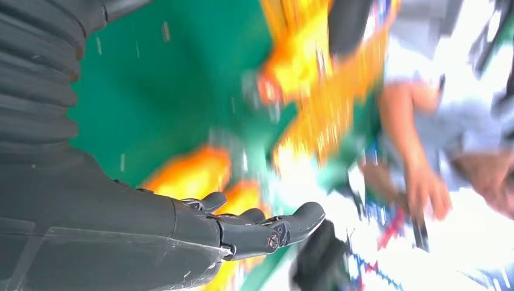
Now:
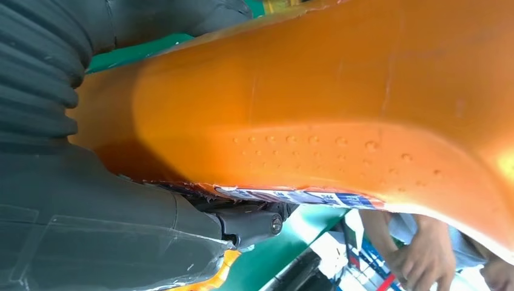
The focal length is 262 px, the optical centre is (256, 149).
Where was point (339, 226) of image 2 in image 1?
[345, 190]
